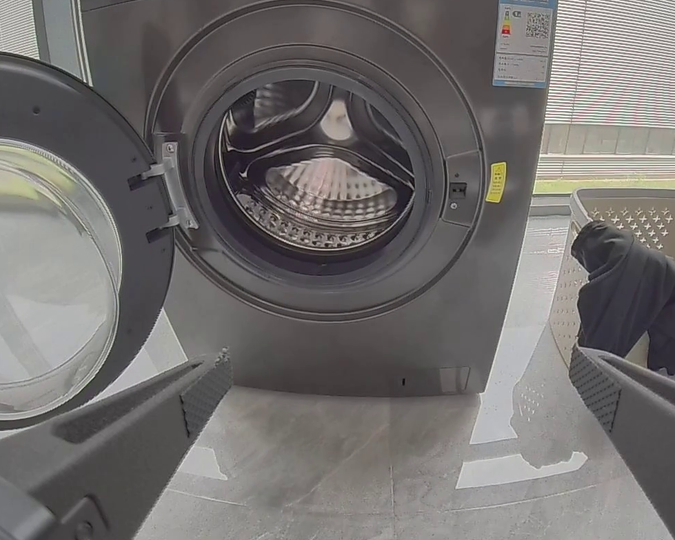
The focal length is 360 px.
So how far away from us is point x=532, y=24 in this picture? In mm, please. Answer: That's 277 mm.
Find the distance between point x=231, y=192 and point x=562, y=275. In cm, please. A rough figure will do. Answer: approx 69 cm
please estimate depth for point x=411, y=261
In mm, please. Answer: Roughly 499 mm.
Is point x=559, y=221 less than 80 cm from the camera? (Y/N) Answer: N
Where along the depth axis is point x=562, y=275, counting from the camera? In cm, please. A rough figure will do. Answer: Depth: 70 cm.
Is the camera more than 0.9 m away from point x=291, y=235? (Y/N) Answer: N
